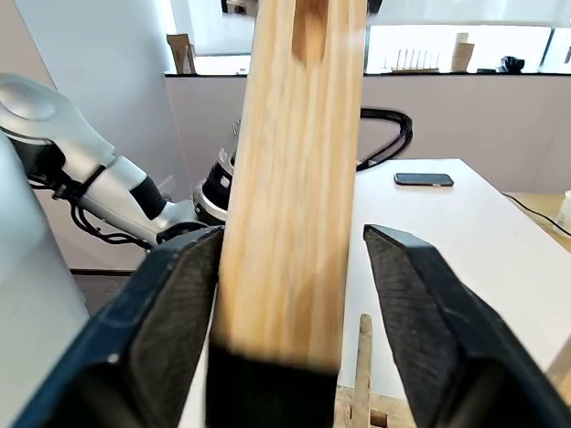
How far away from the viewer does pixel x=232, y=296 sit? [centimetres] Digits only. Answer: 8.2
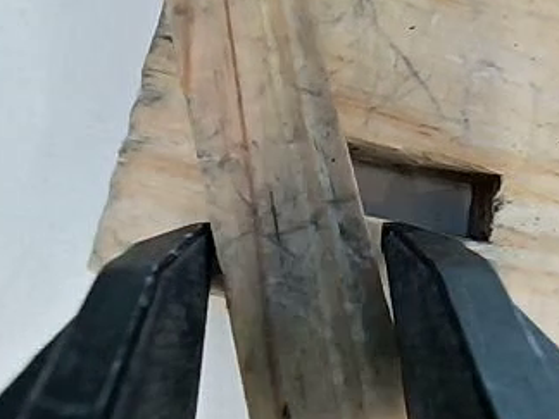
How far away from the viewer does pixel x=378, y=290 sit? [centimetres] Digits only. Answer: 9.3
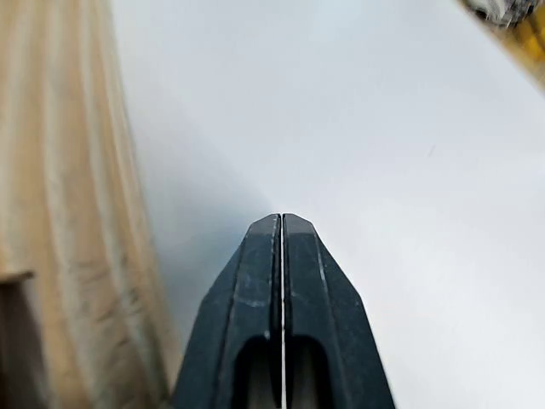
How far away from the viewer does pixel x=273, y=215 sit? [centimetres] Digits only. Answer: 8.9
